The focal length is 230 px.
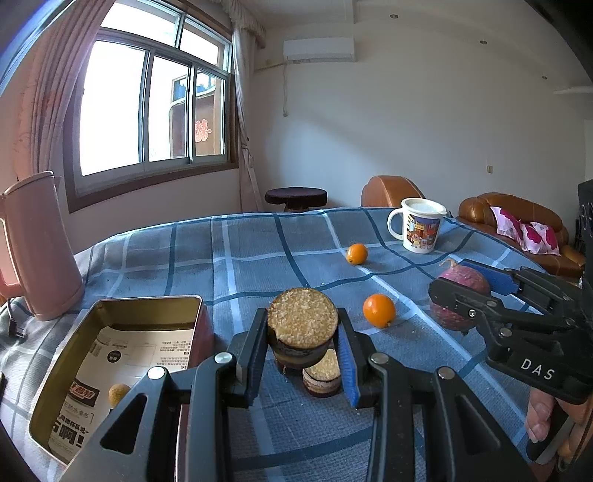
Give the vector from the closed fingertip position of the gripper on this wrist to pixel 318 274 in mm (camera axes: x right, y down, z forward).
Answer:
(30, -6, 218)

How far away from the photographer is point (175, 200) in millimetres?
1433

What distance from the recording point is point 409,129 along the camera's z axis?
2.00 m

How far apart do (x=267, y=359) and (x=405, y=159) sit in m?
2.58

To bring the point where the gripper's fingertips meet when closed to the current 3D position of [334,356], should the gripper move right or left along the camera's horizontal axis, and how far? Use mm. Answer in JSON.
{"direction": "right", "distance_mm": 29}

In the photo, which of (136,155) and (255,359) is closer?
(255,359)

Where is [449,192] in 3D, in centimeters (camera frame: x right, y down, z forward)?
(175.3, -73.9, 216.4)

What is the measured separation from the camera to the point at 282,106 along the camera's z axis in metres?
2.20

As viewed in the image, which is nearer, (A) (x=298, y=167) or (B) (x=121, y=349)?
(B) (x=121, y=349)

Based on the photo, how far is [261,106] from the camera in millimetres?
2245

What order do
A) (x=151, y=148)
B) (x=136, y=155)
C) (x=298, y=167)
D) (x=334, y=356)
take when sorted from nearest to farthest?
(x=334, y=356), (x=136, y=155), (x=151, y=148), (x=298, y=167)

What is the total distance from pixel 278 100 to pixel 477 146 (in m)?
2.42

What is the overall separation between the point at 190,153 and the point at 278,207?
1.14 meters

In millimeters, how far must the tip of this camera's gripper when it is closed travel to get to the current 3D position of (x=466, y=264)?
140

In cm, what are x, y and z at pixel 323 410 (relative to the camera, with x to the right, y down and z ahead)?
(2.0, 12.1, 14.8)

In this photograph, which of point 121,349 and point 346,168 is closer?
point 121,349

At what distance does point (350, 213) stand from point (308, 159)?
7.146ft

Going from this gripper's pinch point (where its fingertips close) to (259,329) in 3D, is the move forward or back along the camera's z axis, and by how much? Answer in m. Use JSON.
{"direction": "back", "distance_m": 0.031}

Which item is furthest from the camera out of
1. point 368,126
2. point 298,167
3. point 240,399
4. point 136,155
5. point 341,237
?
point 298,167

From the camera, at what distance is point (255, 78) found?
2081 millimetres

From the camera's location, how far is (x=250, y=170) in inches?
92.12

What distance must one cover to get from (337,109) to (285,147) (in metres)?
0.75

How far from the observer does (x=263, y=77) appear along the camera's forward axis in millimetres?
2063

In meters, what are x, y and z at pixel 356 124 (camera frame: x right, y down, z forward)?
(0.627, -1.430, 2.126)

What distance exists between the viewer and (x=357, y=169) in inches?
92.37

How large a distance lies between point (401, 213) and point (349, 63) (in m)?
2.46

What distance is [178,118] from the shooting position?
4.591 ft
